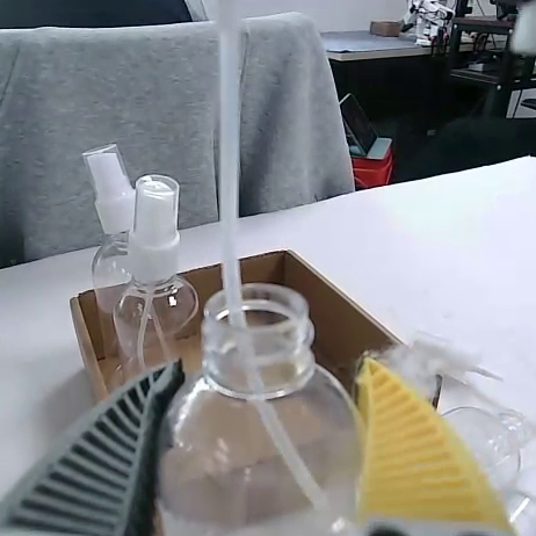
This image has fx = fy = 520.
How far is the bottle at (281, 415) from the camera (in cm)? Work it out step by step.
Real size ≈ 3.9 cm
Endpoints: (166, 415), (356, 415)
Size in the image = 356 − 166 = 190 px
Distance from the camera = focal length × real size ÷ size in the image = 520 × 3.9 ÷ 190 = 10.7 cm
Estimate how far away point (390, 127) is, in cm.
205.9
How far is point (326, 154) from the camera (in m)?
0.58
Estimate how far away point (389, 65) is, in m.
1.99
